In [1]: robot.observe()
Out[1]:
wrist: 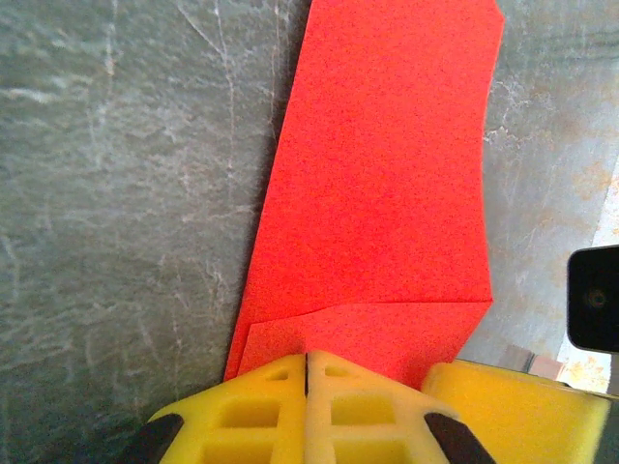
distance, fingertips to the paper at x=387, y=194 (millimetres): 50
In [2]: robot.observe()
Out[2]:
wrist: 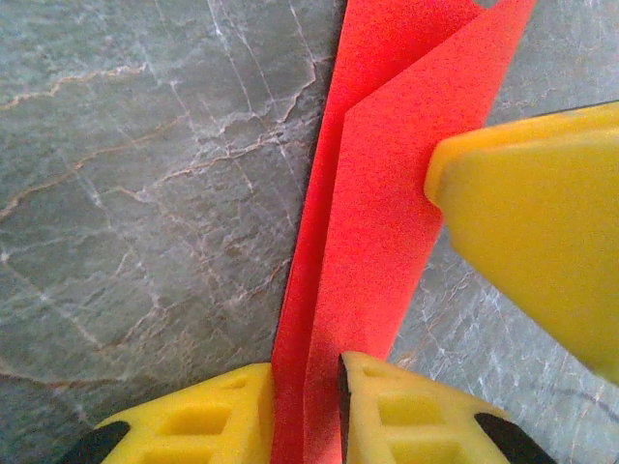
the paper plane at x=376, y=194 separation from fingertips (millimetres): 50
